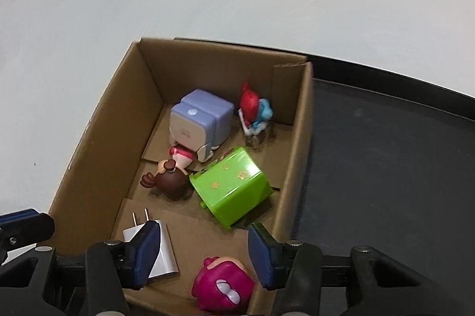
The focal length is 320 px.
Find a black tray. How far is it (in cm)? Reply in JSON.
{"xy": [406, 170], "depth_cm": 26.7}
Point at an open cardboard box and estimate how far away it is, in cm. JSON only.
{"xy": [93, 145], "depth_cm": 23.9}
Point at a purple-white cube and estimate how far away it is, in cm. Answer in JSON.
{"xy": [201, 122], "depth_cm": 26.7}
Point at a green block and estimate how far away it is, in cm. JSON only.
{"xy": [231, 185], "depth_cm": 24.0}
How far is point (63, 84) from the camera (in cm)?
41.8
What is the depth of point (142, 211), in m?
0.29
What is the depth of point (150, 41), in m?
0.26
